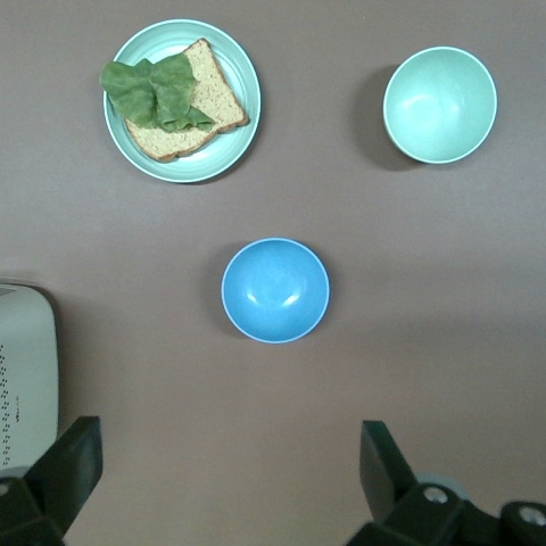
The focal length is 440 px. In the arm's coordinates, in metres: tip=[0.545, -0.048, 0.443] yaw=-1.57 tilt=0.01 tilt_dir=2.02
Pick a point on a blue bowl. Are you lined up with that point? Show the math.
Blue bowl: at (274, 287)
Where the gripper would land: (256, 293)
Offset right in the image ≈ 0.024 m
Offset up in the image ≈ 0.009 m
Image right, in the arm's axes = (cos(yaw), sin(yaw)) = (cos(-1.57), sin(-1.57)) = (0.001, -1.000)
Image up, in the arm's axes = (-sin(yaw), cos(yaw)) = (1.000, 0.001)
Move = offset right × image right + offset up × image up = 0.024 × (0.001, -1.000) + 0.009 × (1.000, 0.001) = (0.009, -0.024) m
Goal = tip + move = (0.545, -0.048) + (0.009, -0.024) = (0.554, -0.072) m
Length of the move = √(0.009² + (-0.024)²) = 0.026 m
Lined up (within 0.02 m)? 0.026 ≥ 0.02, so no
